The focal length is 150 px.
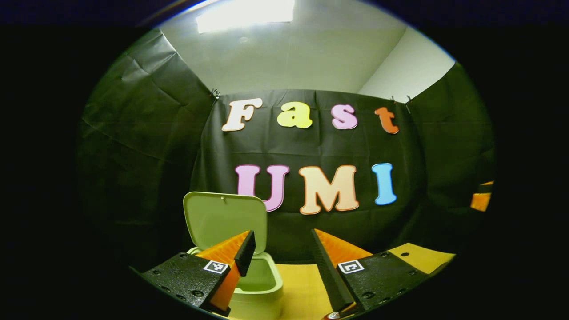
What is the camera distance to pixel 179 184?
658mm

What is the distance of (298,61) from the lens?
1424 mm

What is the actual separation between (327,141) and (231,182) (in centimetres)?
64.0

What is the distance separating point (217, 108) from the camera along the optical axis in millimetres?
938

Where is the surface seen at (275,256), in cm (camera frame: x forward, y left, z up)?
(63.3, 5.3, -61.8)

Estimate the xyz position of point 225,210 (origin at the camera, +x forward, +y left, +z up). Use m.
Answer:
(0.276, 0.131, -0.125)

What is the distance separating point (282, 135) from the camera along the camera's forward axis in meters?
0.843

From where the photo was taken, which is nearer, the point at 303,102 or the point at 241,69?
the point at 303,102

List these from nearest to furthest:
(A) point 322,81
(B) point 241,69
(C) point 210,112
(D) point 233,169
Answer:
(D) point 233,169 → (C) point 210,112 → (B) point 241,69 → (A) point 322,81

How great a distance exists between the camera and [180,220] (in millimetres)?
617

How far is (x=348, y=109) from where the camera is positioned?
84.7cm

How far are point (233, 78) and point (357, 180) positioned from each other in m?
2.210

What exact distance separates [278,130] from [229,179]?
0.452 metres

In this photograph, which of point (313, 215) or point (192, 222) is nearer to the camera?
point (192, 222)

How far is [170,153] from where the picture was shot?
22.58 inches

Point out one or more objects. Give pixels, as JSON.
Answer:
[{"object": "pale green plastic desktop bin", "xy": [260, 289]}]

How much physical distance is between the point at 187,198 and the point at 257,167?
0.541 m

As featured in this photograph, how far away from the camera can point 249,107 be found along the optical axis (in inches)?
36.36
